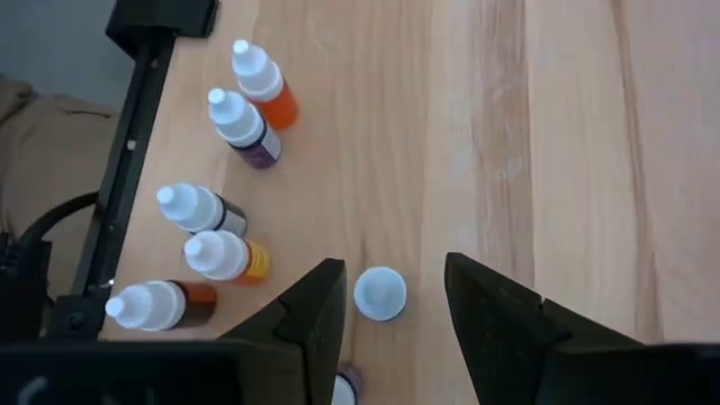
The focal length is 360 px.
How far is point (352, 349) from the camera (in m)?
0.147
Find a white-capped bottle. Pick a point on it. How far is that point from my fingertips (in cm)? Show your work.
Where the fingertips would meet: at (397, 266), depth ≈ 10.9 cm
White-capped bottle: at (194, 207), depth ≈ 12.6 cm
Forward = object depth - fingertip depth = 12.6 - 10.9 = 1.7 cm
Right of the fingertips ≈ -6.9 cm
Down from the fingertips ≈ -1.8 cm
Straight-line distance = sqrt(forward^2 + right^2 + down^2) = sqrt(1.7^2 + (-6.9)^2 + (-1.8)^2) = 7.3 cm
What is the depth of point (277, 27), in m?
0.192
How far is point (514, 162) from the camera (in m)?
0.161
